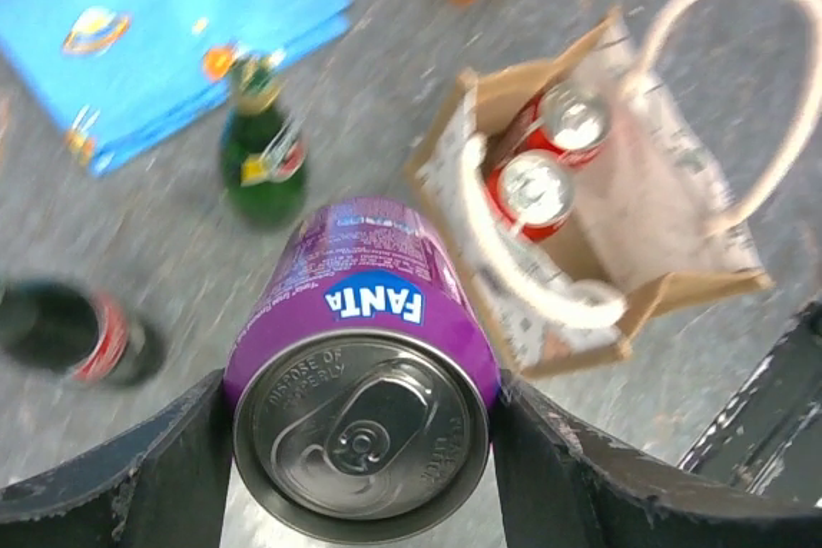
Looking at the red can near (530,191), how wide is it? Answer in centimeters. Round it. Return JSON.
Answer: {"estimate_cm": 6}
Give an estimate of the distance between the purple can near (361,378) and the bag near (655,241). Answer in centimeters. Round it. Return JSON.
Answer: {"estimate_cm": 40}
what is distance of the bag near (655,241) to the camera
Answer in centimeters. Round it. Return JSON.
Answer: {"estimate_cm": 44}
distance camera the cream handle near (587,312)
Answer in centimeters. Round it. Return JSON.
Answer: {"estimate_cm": 27}
